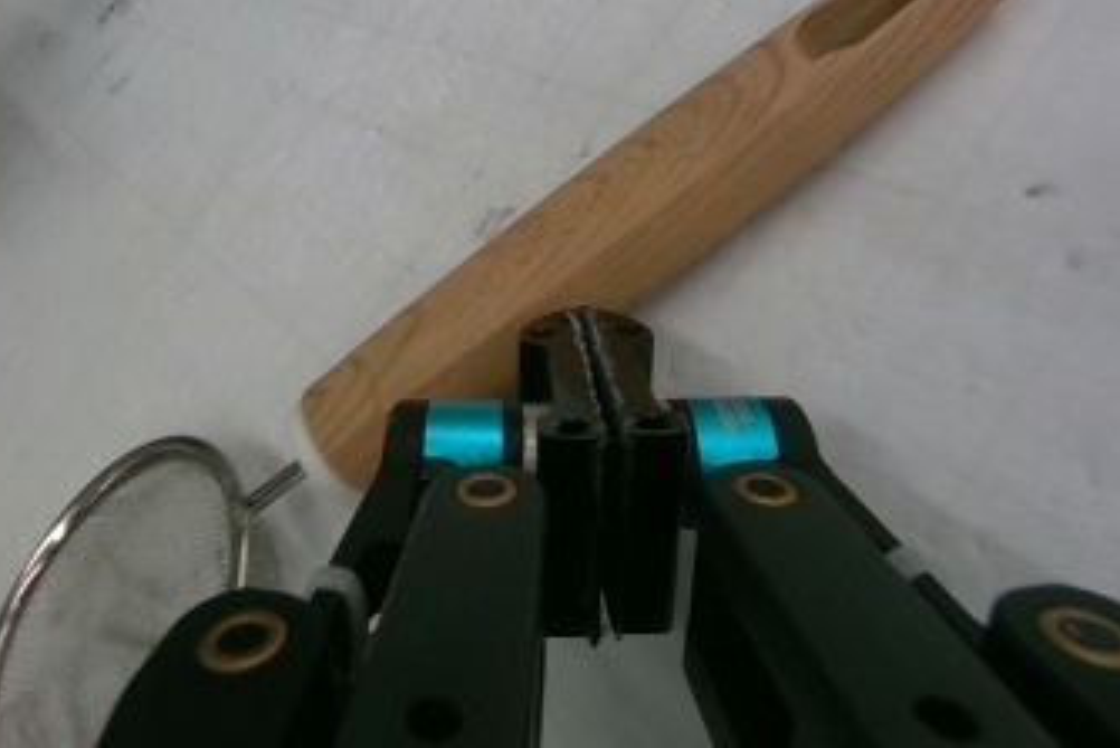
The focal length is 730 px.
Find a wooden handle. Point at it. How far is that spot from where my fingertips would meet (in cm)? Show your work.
Where the fingertips would meet: pixel (559, 387), depth ≈ 11.2 cm
Wooden handle: pixel (679, 186), depth ≈ 10.5 cm
Ahead = object depth - fingertip depth = 10.5 - 11.2 = -0.7 cm
Right of the fingertips ≈ 1.7 cm
Down from the fingertips ≈ -2.9 cm
Total distance = √(ahead² + right² + down²) = √((-0.7)² + 1.7² + (-2.9)²) = 3.4 cm
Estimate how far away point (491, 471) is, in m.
0.071
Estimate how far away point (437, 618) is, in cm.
5.3
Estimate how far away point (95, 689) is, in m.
0.143
